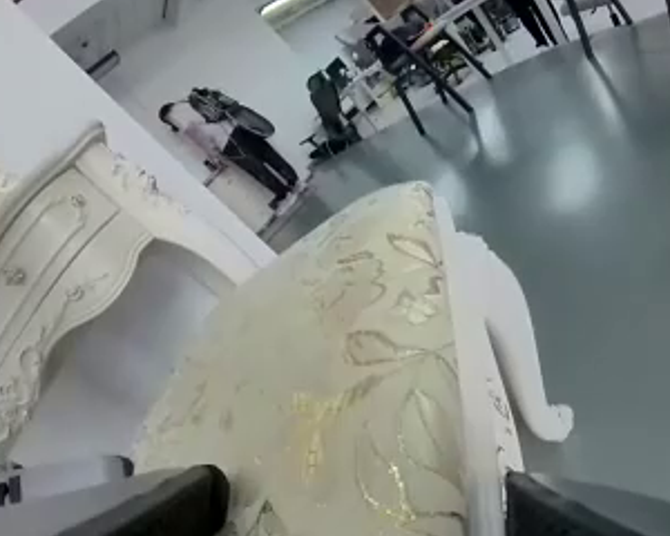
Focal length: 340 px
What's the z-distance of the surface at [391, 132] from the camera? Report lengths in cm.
about 241.3 centimetres

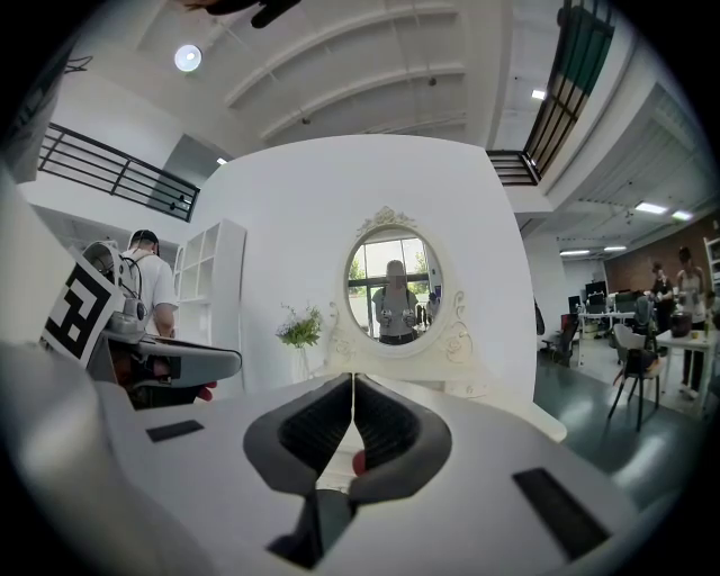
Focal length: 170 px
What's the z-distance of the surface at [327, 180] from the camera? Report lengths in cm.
about 95.1 centimetres

